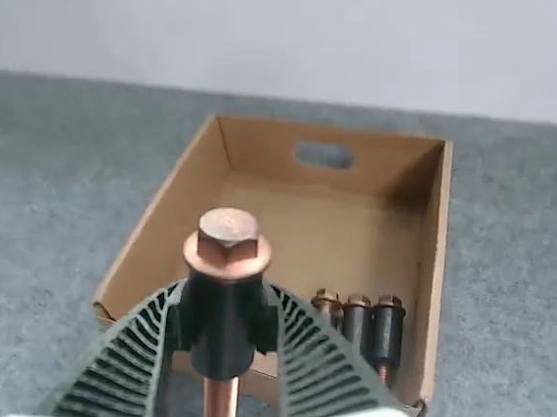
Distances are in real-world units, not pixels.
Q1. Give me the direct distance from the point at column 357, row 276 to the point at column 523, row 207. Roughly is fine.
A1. 15 cm

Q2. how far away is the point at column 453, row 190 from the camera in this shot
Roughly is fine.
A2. 38 cm

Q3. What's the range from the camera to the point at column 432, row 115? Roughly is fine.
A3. 45 cm

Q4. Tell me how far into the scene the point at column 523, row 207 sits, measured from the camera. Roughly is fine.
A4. 36 cm

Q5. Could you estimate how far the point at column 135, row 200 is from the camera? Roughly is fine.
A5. 42 cm

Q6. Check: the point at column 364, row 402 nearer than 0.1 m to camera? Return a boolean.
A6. True

